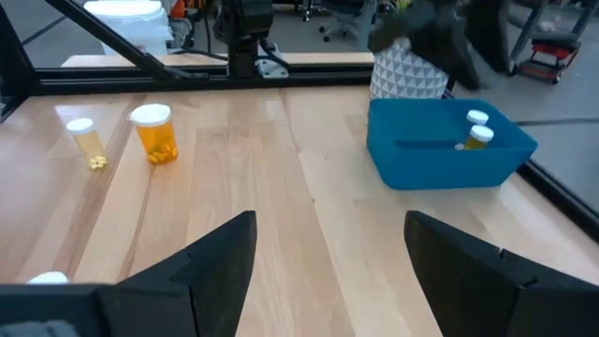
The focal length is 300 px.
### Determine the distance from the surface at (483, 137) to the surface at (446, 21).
0.175 metres

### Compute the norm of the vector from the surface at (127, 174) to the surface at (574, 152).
2.596 metres

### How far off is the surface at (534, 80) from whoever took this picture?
2.864 metres

